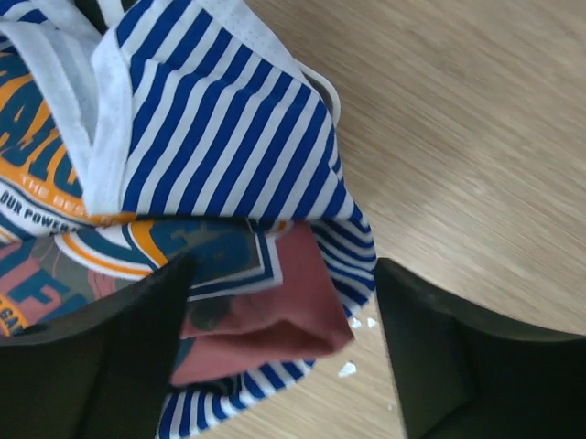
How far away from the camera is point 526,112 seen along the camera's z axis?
0.633ft

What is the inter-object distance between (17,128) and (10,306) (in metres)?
0.077

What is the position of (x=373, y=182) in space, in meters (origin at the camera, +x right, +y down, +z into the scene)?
(0.048, -0.024, 0.217)

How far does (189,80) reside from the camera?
134mm

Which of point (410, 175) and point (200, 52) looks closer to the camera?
point (200, 52)

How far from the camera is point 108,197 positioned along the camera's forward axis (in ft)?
0.458

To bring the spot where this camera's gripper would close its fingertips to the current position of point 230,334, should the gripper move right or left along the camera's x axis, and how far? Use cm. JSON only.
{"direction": "left", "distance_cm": 2.2}

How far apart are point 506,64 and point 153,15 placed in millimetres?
173

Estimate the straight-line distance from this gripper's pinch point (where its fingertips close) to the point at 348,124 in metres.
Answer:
0.101

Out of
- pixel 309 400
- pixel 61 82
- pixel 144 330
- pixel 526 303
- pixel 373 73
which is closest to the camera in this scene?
pixel 144 330

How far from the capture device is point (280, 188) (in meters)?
0.137

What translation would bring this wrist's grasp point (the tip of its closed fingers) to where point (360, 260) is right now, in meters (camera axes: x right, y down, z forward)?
(0.032, -0.002, 0.006)

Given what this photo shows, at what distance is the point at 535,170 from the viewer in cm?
20.2

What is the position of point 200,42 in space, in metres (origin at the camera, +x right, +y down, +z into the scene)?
(-0.036, -0.069, 0.137)

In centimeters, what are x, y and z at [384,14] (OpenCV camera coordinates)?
(4.7, -10.9, 18.7)

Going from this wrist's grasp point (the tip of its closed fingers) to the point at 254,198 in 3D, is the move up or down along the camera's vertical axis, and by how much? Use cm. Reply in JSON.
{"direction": "up", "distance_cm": 2.7}

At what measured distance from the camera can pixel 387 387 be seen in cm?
8.7

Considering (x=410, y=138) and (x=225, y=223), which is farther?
(x=410, y=138)

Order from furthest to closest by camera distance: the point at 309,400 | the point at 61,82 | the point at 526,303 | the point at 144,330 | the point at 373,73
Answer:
the point at 309,400 → the point at 526,303 → the point at 373,73 → the point at 61,82 → the point at 144,330

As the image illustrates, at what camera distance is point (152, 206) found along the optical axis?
140 mm

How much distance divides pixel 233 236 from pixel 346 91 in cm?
11.6

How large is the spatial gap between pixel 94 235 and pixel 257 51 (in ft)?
0.332

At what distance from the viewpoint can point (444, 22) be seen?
18.5 centimetres

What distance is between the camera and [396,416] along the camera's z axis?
80mm

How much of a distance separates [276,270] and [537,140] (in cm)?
16.6

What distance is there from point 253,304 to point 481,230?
0.155m

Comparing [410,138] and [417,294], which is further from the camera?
[410,138]
